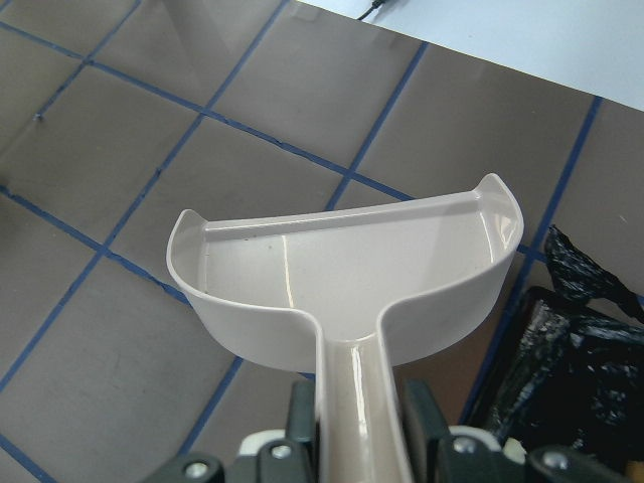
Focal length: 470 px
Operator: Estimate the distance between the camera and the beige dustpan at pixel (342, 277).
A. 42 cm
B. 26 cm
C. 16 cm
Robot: B
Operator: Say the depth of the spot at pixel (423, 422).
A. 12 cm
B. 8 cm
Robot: A
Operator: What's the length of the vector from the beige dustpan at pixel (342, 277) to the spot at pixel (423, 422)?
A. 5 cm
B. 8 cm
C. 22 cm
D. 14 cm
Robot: D
